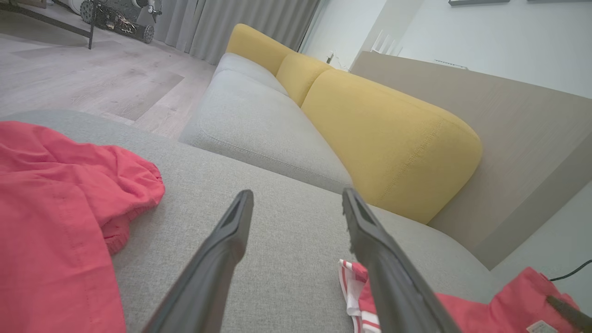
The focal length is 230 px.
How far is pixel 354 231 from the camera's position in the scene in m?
0.084

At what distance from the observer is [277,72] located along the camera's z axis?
2.611m

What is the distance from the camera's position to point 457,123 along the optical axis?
68.5 cm

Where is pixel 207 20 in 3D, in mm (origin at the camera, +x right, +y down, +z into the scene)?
(-1197, -2117, 2986)

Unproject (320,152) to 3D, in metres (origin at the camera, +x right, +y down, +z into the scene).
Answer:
(0.085, -0.084, 0.794)

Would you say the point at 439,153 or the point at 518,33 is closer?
the point at 439,153

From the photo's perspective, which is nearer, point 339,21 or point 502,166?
point 502,166

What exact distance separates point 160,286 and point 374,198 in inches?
27.43

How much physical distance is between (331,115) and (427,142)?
585mm

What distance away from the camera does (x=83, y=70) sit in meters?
1.269

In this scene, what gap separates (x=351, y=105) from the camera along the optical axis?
41.05 inches

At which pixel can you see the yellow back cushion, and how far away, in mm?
[388,138], 777 mm

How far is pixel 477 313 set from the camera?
322 millimetres

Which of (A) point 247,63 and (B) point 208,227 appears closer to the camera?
(B) point 208,227

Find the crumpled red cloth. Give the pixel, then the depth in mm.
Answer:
(55,207), 151 mm

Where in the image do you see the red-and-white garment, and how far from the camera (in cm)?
(353,286), 24.8 cm

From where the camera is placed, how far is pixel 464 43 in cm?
126.7

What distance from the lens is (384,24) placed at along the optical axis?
1.683 metres

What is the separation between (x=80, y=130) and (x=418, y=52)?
6.269 feet

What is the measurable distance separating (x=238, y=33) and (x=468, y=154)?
103.09 inches
